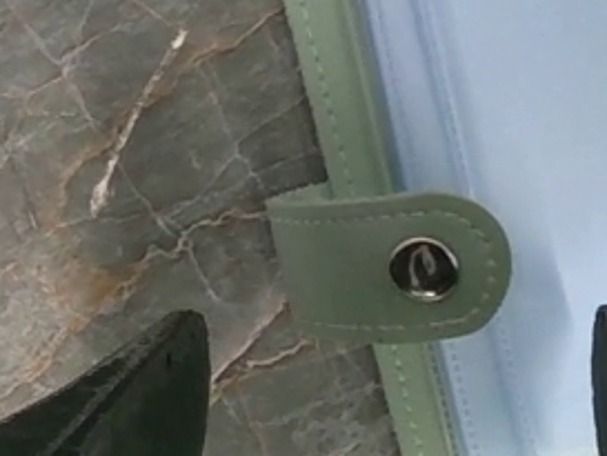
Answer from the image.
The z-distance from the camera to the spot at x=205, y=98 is 16 cm.
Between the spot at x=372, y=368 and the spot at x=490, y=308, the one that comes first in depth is the spot at x=490, y=308.
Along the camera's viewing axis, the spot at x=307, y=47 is 16 cm out.
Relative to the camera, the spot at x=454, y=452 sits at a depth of 17 cm.
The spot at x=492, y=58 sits 15 cm from the camera.
